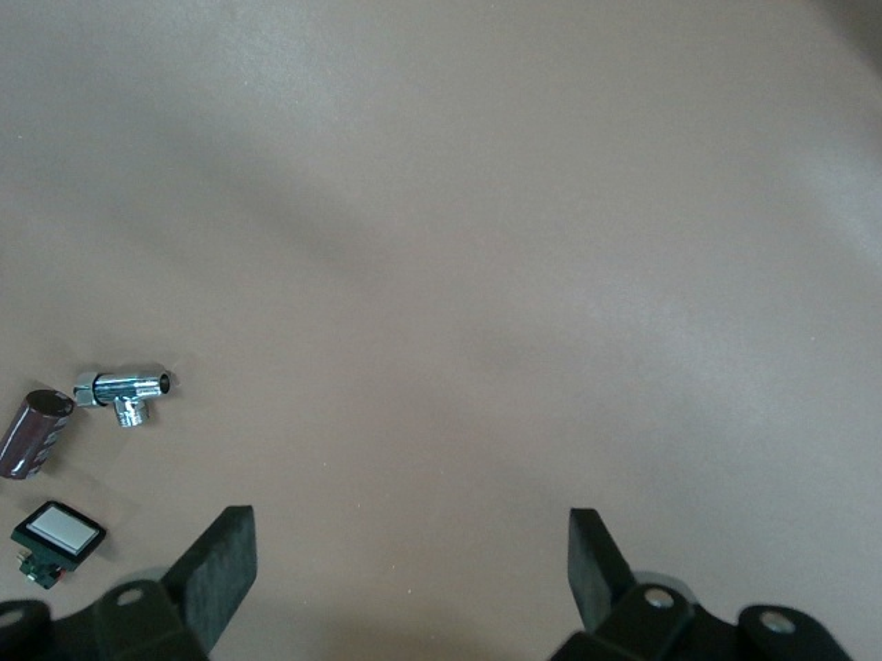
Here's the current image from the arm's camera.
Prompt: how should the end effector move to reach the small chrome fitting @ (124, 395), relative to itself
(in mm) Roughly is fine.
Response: left 212 millimetres, up 3 millimetres, forward 203 millimetres

